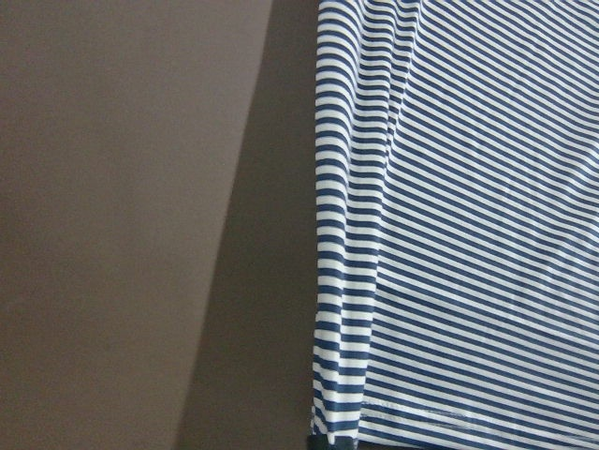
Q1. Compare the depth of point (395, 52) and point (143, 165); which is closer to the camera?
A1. Point (143, 165) is closest.

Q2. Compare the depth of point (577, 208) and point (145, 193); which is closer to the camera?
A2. Point (145, 193) is closest.

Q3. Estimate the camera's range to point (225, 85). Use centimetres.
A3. Roughly 21.9 cm from the viewpoint.

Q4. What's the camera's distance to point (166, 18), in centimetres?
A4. 21.2 cm.

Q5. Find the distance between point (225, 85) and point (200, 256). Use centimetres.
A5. Straight line: 8.6 cm.

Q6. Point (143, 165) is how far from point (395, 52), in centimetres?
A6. 15.9 cm

